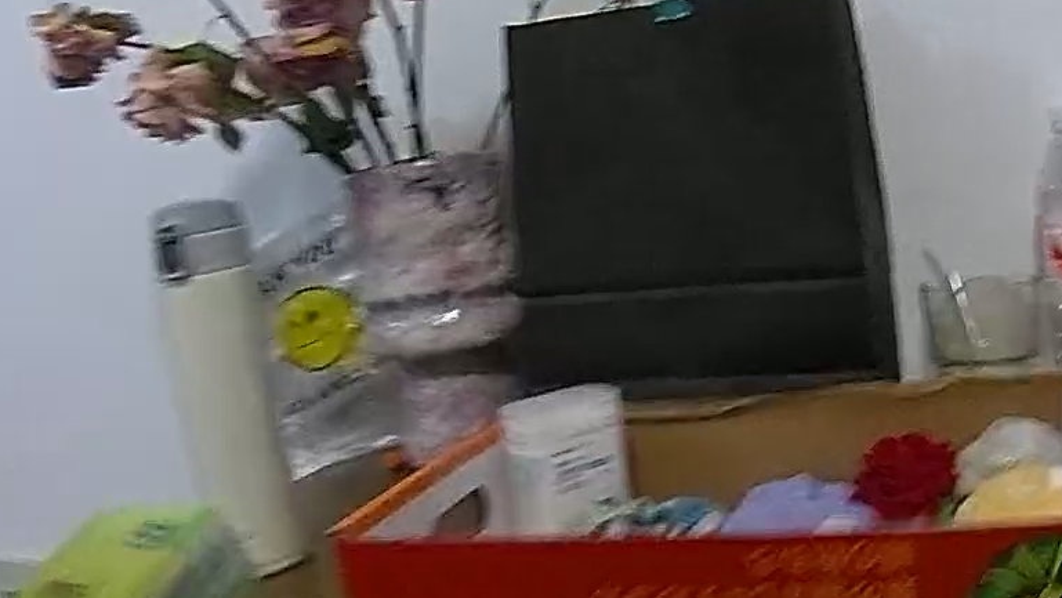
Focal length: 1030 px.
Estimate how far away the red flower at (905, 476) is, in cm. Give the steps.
True size ≈ 5.3 cm
Edges: (856, 476), (956, 476)
Apparent size = 956 − 856 = 100 px
Depth = focal length × true size / apparent size = 1030 × 5.3 / 100 = 54.6 cm
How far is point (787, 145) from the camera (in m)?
0.633
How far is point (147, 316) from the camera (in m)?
1.002
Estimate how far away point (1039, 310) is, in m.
0.678
